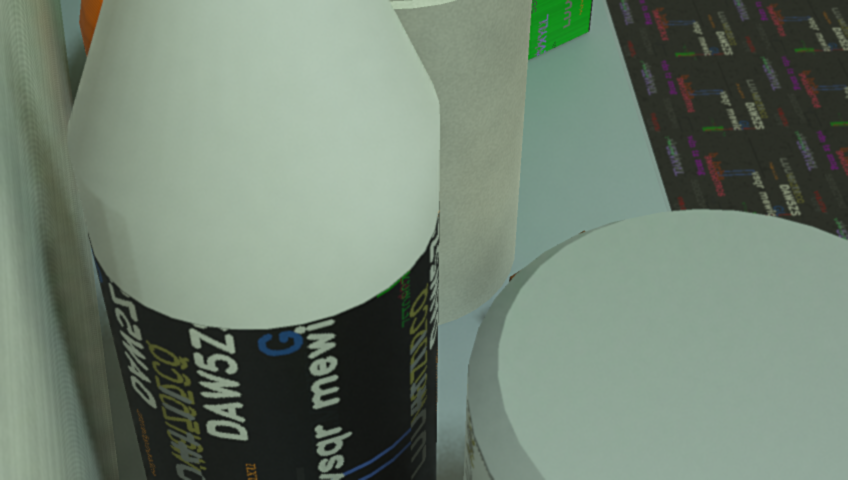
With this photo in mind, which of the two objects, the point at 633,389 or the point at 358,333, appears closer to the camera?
the point at 633,389

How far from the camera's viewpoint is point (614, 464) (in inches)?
6.30

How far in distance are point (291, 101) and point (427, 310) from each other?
52 millimetres

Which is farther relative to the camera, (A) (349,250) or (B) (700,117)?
(B) (700,117)

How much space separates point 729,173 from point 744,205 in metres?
0.069

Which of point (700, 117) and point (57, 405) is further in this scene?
point (700, 117)

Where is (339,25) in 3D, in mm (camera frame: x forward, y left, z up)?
(167, 11, 28)

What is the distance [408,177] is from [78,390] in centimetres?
8.6

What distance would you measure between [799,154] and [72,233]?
1675 millimetres

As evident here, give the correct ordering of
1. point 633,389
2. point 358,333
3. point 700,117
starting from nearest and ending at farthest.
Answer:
point 633,389 < point 358,333 < point 700,117

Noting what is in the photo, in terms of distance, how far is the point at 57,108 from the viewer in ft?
1.046

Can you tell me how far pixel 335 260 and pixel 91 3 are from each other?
199mm

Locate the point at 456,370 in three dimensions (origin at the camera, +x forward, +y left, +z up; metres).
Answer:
(0.317, -0.008, -0.032)

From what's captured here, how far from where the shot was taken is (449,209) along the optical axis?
303mm

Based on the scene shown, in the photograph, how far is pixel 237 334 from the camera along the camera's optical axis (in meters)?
0.183

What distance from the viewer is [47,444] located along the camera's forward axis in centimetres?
16.9

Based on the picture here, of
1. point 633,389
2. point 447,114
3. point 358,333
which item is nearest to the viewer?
point 633,389

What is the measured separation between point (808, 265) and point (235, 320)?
83 millimetres

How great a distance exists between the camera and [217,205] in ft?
0.555

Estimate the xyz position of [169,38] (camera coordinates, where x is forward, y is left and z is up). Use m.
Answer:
(0.163, 0.032, 0.026)

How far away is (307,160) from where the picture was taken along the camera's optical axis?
0.555 feet

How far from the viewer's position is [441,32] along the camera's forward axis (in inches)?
10.55

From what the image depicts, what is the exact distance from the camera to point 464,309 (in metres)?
0.330
